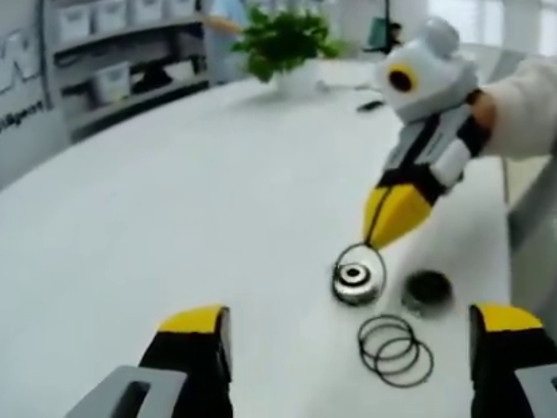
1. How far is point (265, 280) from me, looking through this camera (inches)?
~10.5 inches
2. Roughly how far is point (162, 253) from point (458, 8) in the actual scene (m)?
~5.126 metres
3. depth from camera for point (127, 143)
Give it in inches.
~28.8 inches
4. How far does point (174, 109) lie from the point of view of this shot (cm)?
~100.4 centimetres
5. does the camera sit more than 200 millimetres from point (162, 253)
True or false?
True
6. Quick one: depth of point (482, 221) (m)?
~0.275 metres
